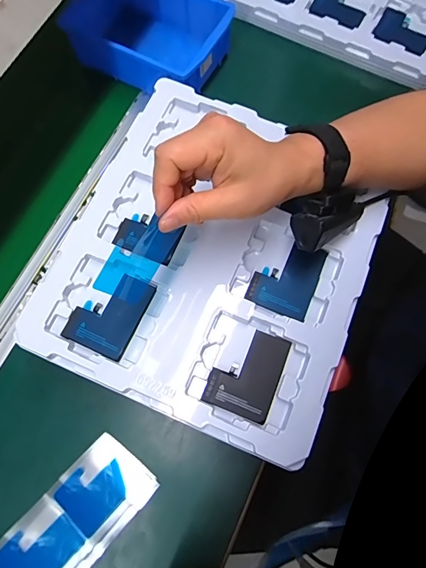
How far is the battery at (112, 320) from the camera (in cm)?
34.8
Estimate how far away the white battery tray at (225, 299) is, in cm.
36.2
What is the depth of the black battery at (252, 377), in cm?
33.4
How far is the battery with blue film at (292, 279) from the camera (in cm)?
36.0
